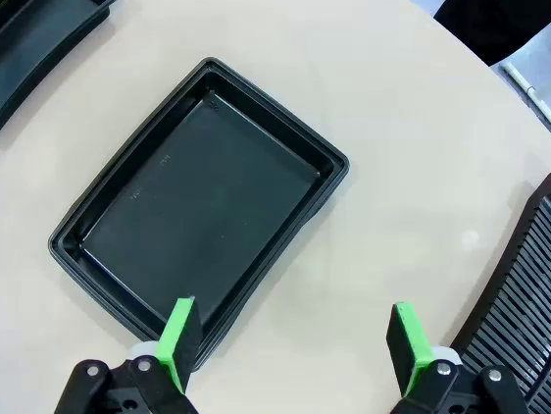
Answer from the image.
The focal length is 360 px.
Query: Which one is closer to the lens, the surface at (98, 209) or the surface at (139, 59), in this image?
Result: the surface at (98, 209)
Query: Where along the depth axis is the surface at (240, 240), counting from the camera?
Result: ~26.1 centimeters
Query: If I'm looking through this camera, how far away is the surface at (339, 336)?
Result: ~25.7 centimeters
